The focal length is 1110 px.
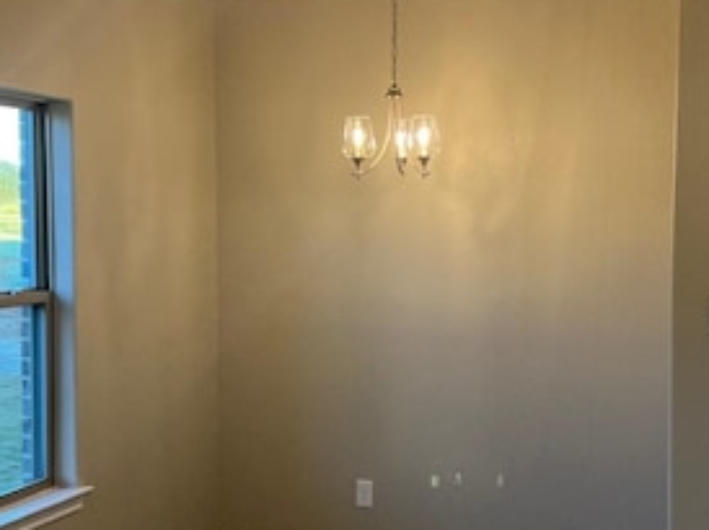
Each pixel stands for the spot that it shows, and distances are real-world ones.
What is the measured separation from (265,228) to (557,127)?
1.38 meters

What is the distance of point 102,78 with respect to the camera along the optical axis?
4.22 metres

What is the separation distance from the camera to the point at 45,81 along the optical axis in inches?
154

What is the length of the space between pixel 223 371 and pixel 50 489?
3.93 ft

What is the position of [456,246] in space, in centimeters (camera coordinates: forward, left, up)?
(474, -44, 8)

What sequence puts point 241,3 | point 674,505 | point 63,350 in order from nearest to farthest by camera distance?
1. point 674,505
2. point 63,350
3. point 241,3

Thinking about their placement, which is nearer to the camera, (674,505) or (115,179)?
(674,505)

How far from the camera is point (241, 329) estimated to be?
509 centimetres

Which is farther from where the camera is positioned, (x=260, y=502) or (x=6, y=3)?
(x=260, y=502)

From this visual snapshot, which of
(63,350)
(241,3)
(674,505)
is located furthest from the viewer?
(241,3)

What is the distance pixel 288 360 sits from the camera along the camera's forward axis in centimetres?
502

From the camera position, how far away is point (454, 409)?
4.77m

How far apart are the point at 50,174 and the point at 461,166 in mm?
1664

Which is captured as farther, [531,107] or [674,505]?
[531,107]

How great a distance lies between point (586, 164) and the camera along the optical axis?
4527mm

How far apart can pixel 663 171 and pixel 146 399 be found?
89.7 inches

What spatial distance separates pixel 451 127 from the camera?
471cm

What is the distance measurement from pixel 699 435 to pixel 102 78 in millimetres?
2488

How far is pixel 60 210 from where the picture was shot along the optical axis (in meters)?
4.07

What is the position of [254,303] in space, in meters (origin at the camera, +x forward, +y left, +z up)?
(5.06, 0.44, -0.18)

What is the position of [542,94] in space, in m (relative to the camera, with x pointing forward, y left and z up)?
(4.57, -0.78, 0.70)

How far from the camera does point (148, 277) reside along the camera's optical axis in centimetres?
455

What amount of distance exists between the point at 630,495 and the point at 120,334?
216cm
